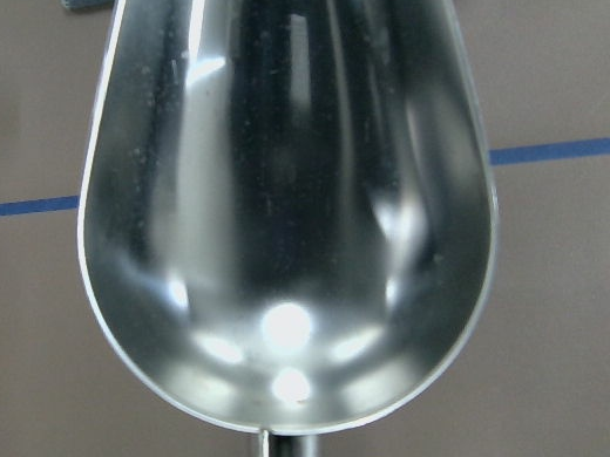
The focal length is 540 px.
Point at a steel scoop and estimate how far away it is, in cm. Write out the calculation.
Position in the image: (287, 213)
Opposite edges: (79, 251), (493, 251)
Span in pixels = 493 - 79 = 414 px
True span ≈ 11.3 cm
Depth = focal length * true span / span in pixels = 540 * 11.3 / 414 = 14.7 cm
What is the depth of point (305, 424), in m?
0.129
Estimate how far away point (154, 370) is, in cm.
14.4
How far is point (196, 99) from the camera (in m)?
0.159
